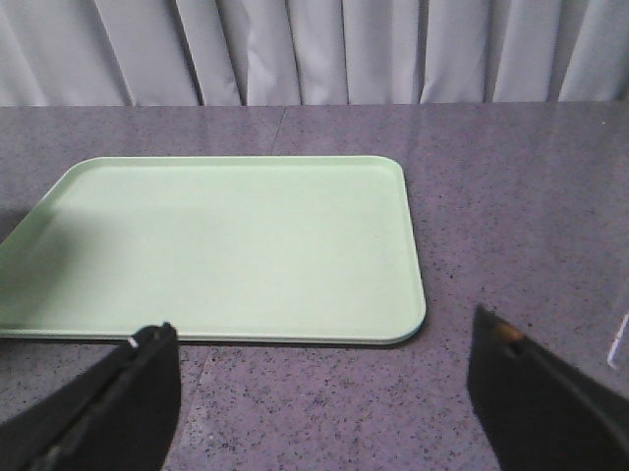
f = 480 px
What distance is the green tray at [271, 249] from the camera at, in centimetres? Reply in plain English. Answer: Depth: 43.9 centimetres.
Which way is the green tray at [271, 249] from the gripper, left or right? Reply in plain English. Answer: Going by the photo, left.
